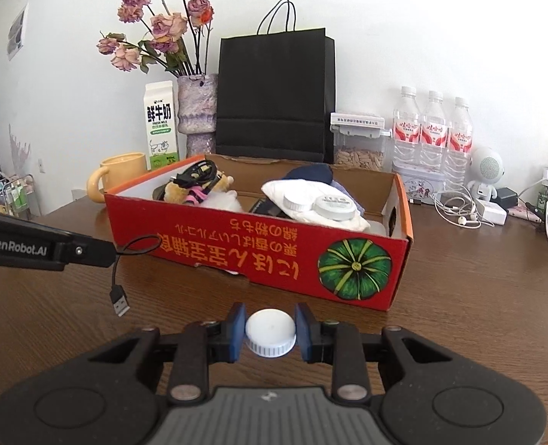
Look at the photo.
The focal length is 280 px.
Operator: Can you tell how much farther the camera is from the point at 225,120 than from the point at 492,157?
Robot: Along the optical axis, the point at 225,120 is offset behind the point at 492,157 by 16.0 centimetres.
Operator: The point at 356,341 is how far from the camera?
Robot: From where the picture was taken, the point at 356,341 is about 8.0 centimetres away.
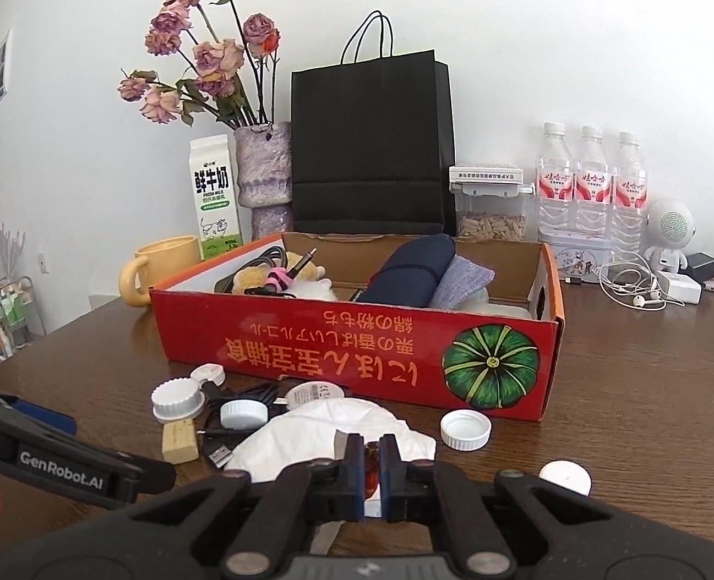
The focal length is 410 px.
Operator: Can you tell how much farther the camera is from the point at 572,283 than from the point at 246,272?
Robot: Along the optical axis, the point at 572,283 is offset behind the point at 246,272 by 10.0 centimetres.
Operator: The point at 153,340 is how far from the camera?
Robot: From where the picture was taken, the point at 153,340 is about 40.7 centimetres away.
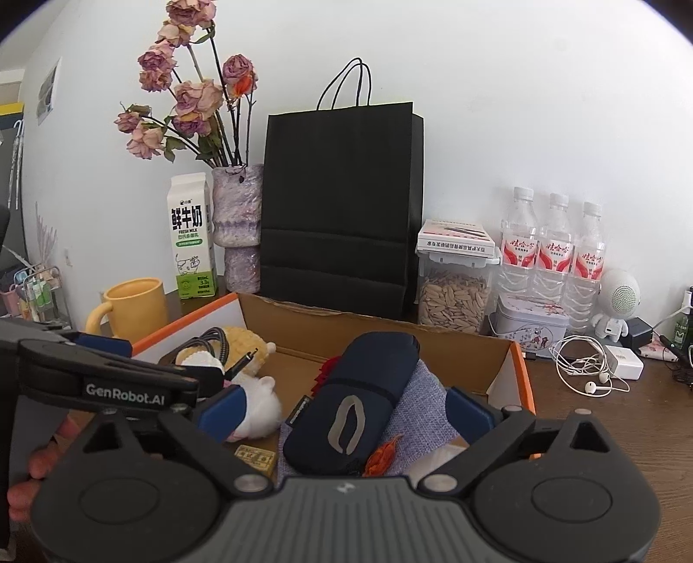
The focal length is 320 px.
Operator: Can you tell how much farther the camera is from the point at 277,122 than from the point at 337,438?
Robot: Along the optical axis, the point at 277,122 is offset behind the point at 337,438 by 25.4 centimetres.
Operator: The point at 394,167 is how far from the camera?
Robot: From where the picture was taken, the point at 394,167 is about 40.4 centimetres away.
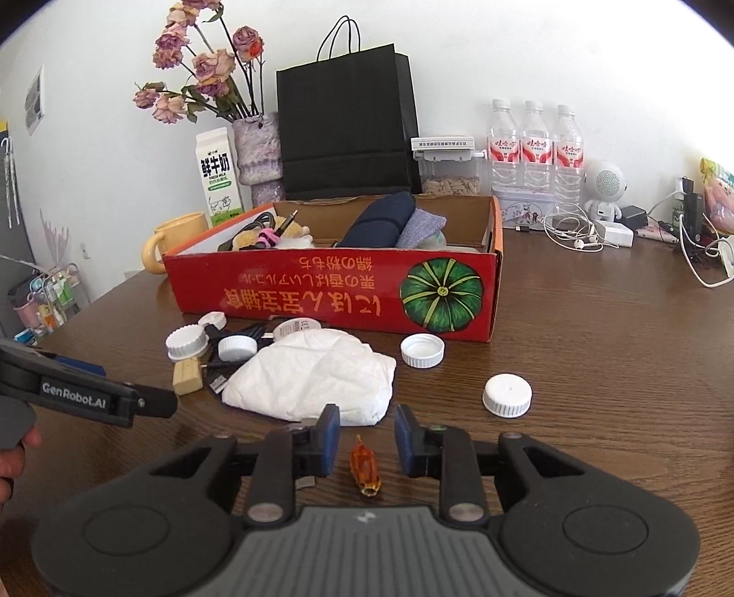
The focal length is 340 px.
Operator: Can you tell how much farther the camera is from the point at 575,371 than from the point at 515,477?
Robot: Along the optical axis, the point at 575,371 is offset behind the point at 515,477 by 13.7 centimetres.
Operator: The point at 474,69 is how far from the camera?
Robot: From where the picture was taken, the point at 474,69 is about 47.7 centimetres away.
